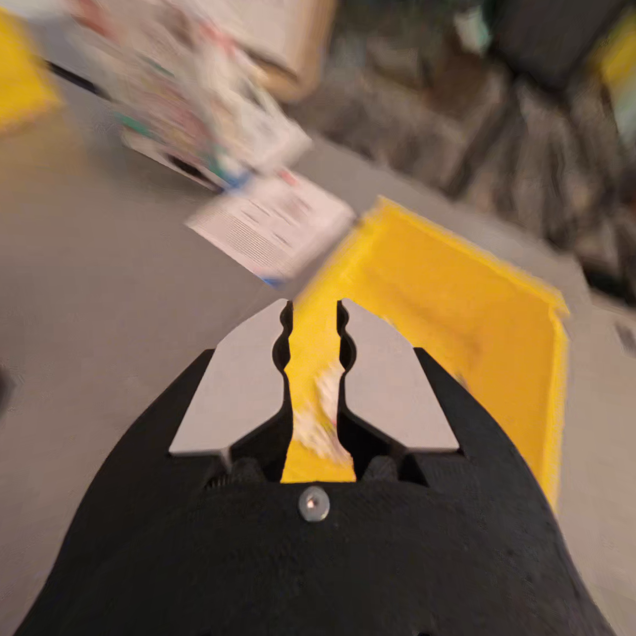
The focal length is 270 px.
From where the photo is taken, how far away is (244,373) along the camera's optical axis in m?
0.085

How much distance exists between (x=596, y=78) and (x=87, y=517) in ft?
18.684

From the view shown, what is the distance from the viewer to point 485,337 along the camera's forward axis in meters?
0.347

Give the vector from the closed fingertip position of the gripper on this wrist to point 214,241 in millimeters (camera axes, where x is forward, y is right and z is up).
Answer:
(224, -142, 99)

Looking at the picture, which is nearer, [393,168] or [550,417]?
[550,417]

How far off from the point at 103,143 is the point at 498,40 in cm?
83.6

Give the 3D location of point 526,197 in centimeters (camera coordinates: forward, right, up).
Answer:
(190.0, 148.7, 86.0)

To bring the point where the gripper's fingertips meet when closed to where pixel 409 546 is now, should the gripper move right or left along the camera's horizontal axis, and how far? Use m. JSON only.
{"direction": "right", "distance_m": 0.017}

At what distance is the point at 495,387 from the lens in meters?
0.285

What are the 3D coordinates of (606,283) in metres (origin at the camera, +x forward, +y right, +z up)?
(1.451, 1.566, 0.188)

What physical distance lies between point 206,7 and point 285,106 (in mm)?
2158

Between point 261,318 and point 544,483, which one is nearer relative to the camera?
point 261,318

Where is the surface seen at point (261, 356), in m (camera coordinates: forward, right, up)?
(0.091, -0.019, -0.013)

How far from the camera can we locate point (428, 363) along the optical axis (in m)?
0.089

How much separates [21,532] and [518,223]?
7.532 feet

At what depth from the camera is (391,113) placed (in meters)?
2.187

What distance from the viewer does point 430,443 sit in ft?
0.212

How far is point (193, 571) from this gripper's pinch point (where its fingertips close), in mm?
115

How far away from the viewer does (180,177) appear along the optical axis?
418 mm

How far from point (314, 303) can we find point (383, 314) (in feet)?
0.477

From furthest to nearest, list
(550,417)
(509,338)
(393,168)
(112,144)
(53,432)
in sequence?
(393,168) → (112,144) → (509,338) → (53,432) → (550,417)

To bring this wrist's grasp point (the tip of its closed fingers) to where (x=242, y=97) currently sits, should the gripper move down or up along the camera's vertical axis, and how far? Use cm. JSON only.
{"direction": "up", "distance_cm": 26.4}

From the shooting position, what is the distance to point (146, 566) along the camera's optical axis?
0.043 meters

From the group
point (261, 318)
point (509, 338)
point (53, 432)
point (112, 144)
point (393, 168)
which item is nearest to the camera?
point (261, 318)

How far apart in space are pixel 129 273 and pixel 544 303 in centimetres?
47.1

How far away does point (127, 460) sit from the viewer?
6.1 centimetres

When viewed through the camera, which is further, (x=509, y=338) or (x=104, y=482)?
(x=509, y=338)
